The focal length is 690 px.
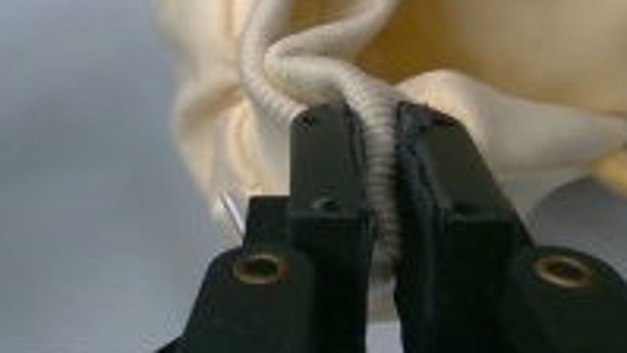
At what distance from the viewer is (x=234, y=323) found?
0.209 ft

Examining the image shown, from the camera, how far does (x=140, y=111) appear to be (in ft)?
1.031

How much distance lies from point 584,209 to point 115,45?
0.237 meters

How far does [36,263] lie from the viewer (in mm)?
289

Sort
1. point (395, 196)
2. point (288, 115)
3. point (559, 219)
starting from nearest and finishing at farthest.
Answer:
point (395, 196), point (288, 115), point (559, 219)

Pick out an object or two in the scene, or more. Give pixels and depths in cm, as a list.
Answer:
- ribbed hem [307, 64]: 12.3 cm

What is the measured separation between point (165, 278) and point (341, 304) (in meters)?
0.196

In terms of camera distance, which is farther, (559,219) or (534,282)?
(559,219)

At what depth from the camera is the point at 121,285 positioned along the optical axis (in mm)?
269

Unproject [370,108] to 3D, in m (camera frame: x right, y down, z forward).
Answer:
(0.009, -0.011, 0.110)

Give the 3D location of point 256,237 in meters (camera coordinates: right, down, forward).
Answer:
(-0.007, 0.007, 0.086)

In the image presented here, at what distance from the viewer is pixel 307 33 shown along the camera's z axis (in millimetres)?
130

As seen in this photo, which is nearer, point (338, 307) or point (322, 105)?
point (338, 307)

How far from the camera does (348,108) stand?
11.3 cm

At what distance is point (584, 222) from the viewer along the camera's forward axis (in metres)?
0.224

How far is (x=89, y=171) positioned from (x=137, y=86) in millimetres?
47

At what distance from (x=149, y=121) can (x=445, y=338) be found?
0.250m

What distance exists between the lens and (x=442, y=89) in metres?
0.125
